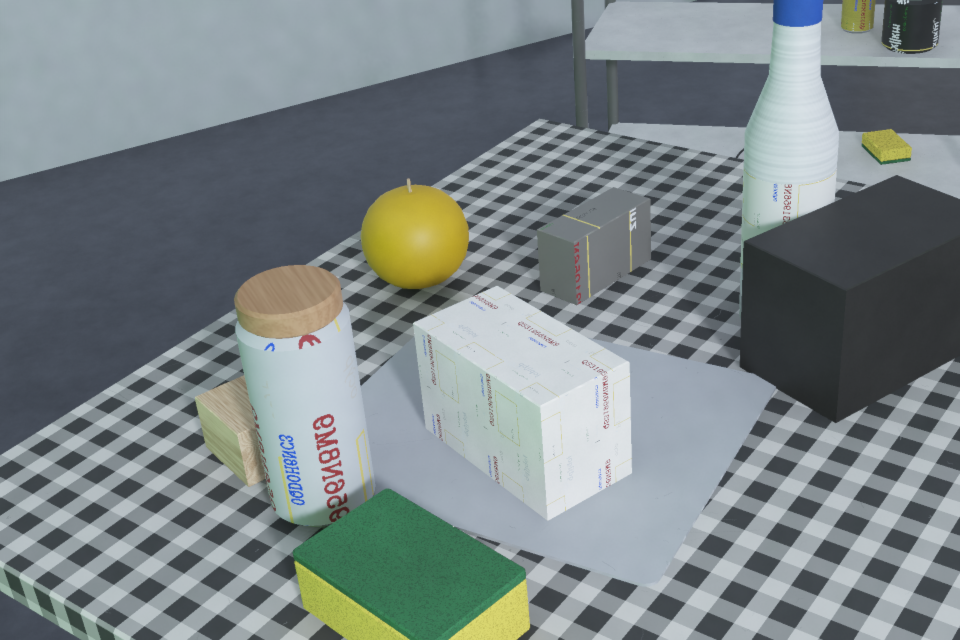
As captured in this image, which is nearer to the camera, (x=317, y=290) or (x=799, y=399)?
(x=317, y=290)

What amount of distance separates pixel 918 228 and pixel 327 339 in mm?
380

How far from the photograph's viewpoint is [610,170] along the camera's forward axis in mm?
1136

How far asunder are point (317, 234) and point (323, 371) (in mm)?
2118

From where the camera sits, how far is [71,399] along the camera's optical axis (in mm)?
2289

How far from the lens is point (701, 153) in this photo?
3.780 feet

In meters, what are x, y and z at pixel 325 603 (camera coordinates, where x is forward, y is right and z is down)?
(0.664, -0.080, 0.147)

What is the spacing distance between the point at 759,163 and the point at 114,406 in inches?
18.10

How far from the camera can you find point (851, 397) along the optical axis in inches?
31.11

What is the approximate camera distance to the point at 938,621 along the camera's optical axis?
645 millimetres

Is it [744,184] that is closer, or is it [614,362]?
[614,362]

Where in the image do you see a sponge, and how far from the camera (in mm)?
(409, 577), 643 mm

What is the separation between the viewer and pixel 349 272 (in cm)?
101.1

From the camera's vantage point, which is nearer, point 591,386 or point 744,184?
point 591,386

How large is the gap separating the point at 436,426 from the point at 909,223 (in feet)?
1.061

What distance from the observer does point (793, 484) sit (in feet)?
2.447

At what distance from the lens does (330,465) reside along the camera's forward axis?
71.6 centimetres

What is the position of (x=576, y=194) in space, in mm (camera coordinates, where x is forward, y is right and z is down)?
(1100, 83, -108)
